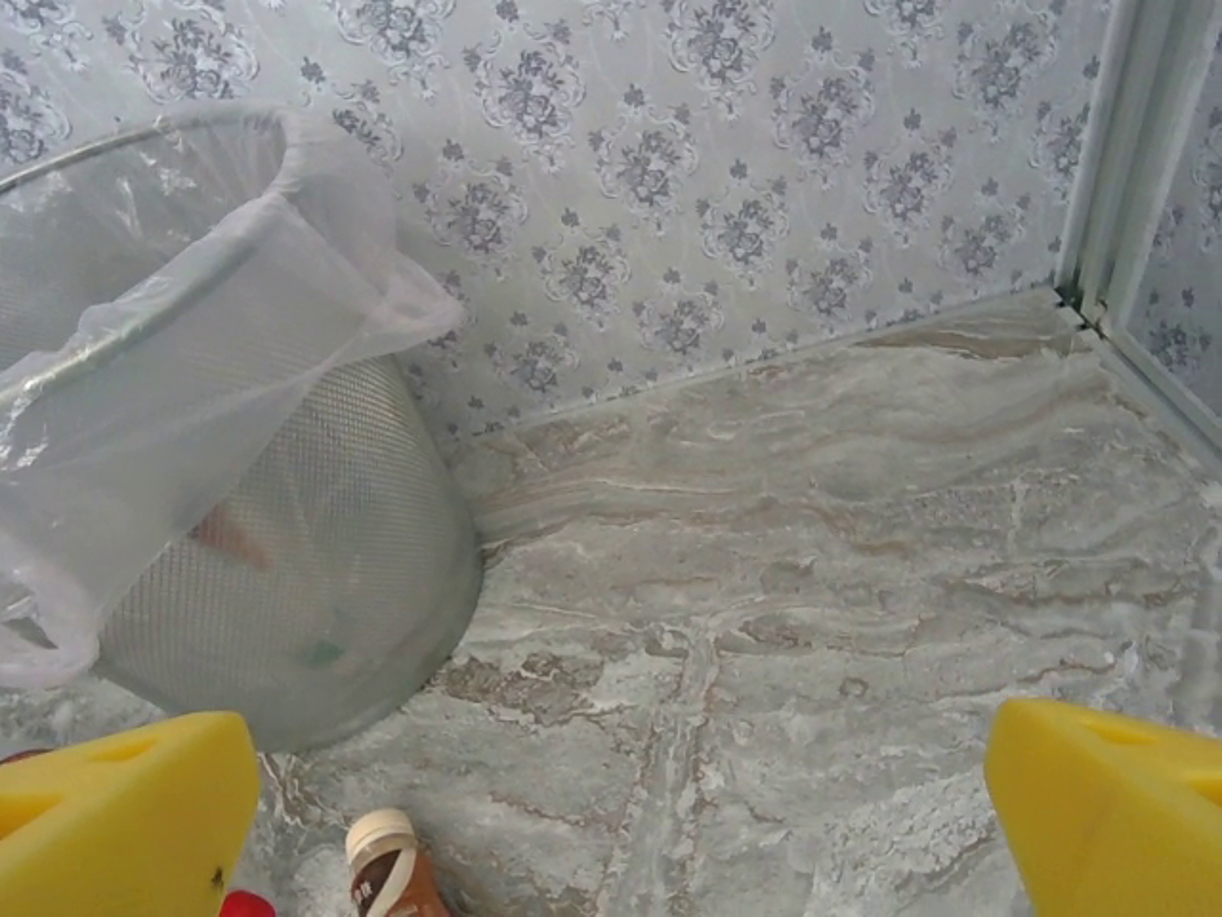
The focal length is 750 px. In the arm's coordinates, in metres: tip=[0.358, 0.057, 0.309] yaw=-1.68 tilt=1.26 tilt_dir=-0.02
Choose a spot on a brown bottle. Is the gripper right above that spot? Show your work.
Brown bottle: at (392, 870)
Going straight down, the gripper lands: below the image
Offset right in the image ~ -0.173 m
Offset up in the image ~ 0.074 m
Image right, in the arm's axes = (cos(yaw), sin(yaw)) = (cos(-1.68), sin(-1.68)) = (-0.109, -0.994)
Image up, in the arm's axes = (-sin(yaw), cos(yaw)) = (0.994, -0.109)
Move = offset right * image right + offset up * image up = -0.173 * (-0.109, -0.994) + 0.074 * (0.994, -0.109) = (0.092, 0.164) m
Goal = tip + move = (0.358, 0.057) + (0.092, 0.164) = (0.450, 0.221) m
Distance to move = sqrt(0.092**2 + 0.164**2) = 0.188 m
Lined up (within 0.02 m)? 0.188 >= 0.02, so no
